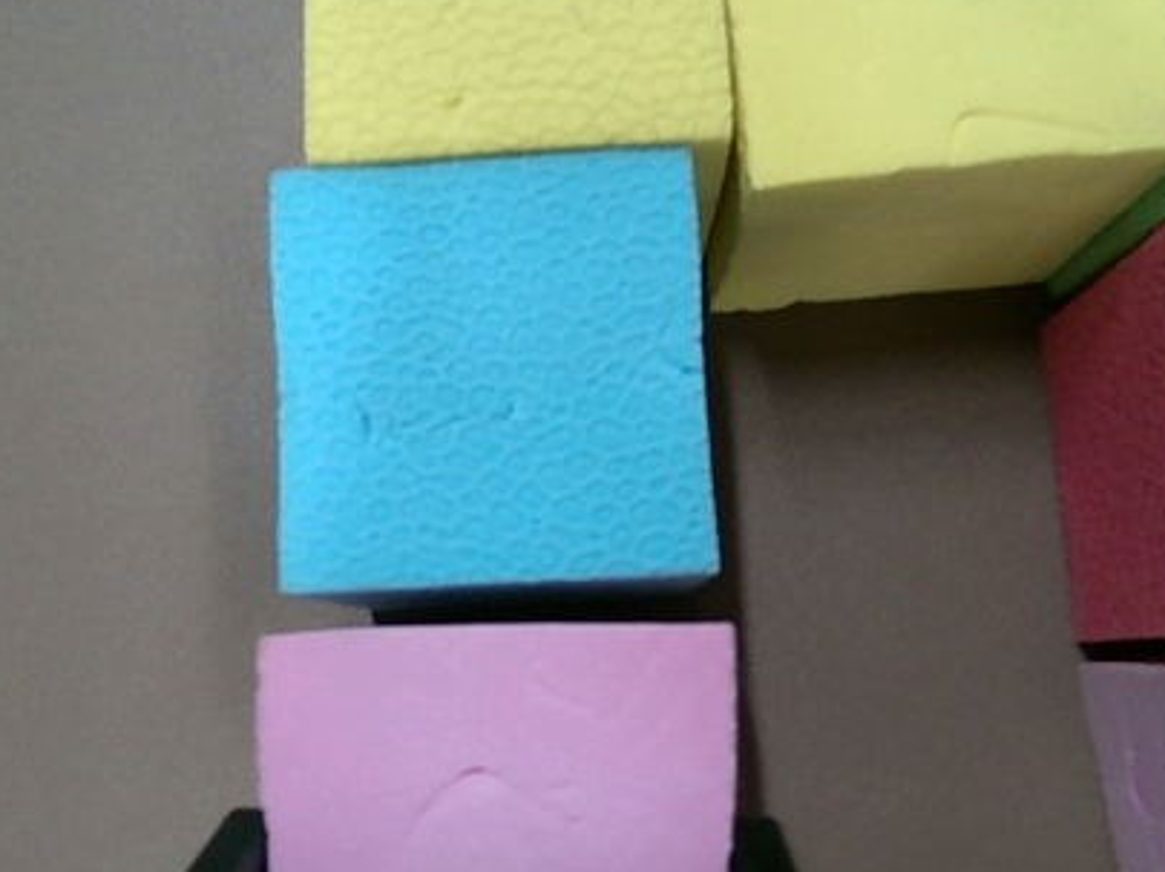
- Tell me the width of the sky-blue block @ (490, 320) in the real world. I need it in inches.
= 2.2
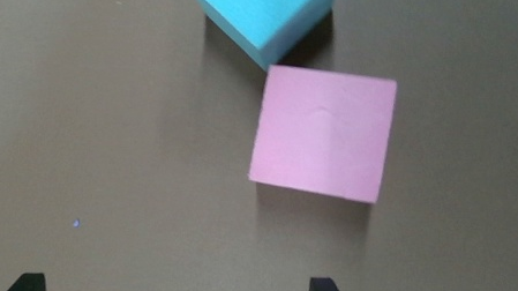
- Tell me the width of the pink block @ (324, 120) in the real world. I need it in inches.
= 2.5
